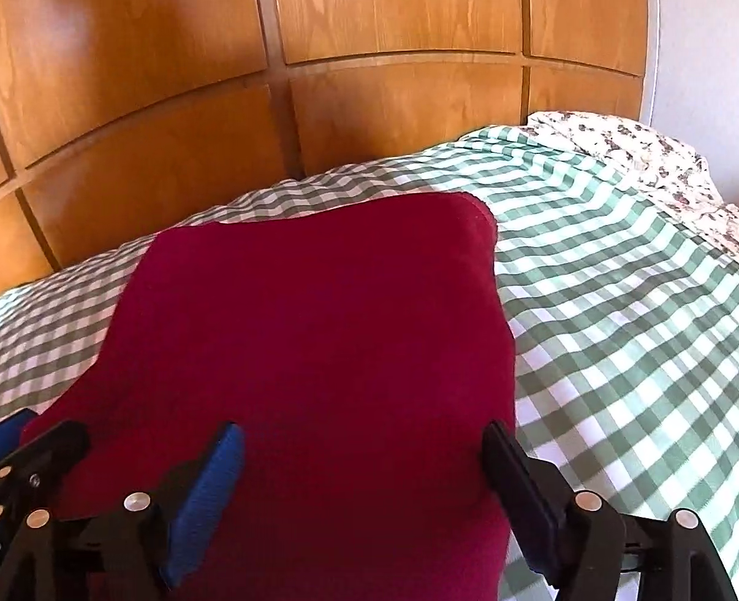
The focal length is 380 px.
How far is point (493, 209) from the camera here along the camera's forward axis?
1.160ft

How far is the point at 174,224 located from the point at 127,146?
0.132m

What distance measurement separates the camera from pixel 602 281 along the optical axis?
0.872 feet

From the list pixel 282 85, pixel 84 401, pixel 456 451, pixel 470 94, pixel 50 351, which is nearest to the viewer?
pixel 456 451

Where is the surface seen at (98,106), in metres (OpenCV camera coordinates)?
(-0.328, -0.247, 0.330)

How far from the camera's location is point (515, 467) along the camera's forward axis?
0.282ft

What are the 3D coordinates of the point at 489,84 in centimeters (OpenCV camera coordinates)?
(18.5, -33.8, 49.9)

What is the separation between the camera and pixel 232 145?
436mm

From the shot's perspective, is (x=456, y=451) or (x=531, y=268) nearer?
(x=456, y=451)

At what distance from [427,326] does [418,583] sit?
0.321 ft

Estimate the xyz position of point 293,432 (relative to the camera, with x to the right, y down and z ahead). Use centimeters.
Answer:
(-2.6, 4.5, 12.2)

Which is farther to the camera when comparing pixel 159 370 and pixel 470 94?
pixel 470 94

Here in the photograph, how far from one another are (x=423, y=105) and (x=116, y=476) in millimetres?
546

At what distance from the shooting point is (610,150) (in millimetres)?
448

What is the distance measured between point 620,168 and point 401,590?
0.560 meters

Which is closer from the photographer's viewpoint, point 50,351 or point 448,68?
point 50,351

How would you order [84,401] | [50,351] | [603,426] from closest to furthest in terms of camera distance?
[84,401]
[603,426]
[50,351]

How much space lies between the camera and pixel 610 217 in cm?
33.9

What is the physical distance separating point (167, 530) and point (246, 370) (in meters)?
0.085

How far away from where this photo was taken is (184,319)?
0.549 feet

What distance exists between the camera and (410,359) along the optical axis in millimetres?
141

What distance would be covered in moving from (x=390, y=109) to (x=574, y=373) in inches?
16.94

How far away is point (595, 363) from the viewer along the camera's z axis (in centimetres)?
19.9
